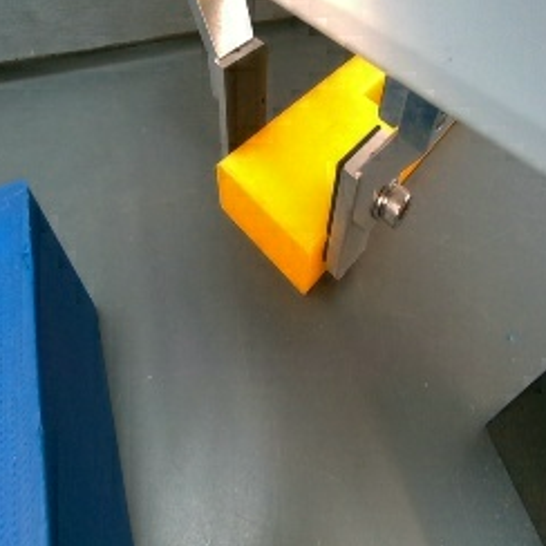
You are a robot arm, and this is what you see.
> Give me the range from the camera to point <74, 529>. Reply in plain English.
6.7 cm.
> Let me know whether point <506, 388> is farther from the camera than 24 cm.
no
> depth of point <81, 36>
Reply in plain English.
Approximately 20.7 cm.
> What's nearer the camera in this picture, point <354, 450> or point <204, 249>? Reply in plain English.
It looks like point <354, 450> is nearer.
